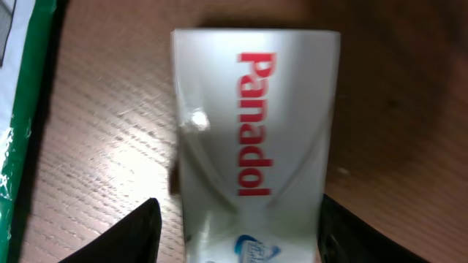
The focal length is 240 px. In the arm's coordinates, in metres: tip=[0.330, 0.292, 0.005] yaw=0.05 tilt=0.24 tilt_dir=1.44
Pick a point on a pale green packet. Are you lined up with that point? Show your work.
Pale green packet: at (26, 14)
Spot straight below the gripper: (231, 217)
Error right in the picture ~ -0.068 m
Error up in the picture ~ 0.075 m
Picture right, in the arm's axes = (cos(yaw), sin(yaw)) = (cos(0.05), sin(0.05)) = (0.999, 0.050)
Picture up, in the arm's axes = (-sin(yaw), cos(yaw)) = (-0.050, 0.999)
Move = error right * picture right + error up * picture up = -0.068 * (0.999, 0.050) + 0.075 * (-0.050, 0.999) = (-0.072, 0.072) m
New position = tip + move = (0.330, 0.292) + (-0.072, 0.072) = (0.258, 0.364) m
Distance to move = sqrt((-0.072)**2 + 0.072**2) = 0.102 m
Lined up (within 0.02 m)? 0.102 >= 0.02, so no
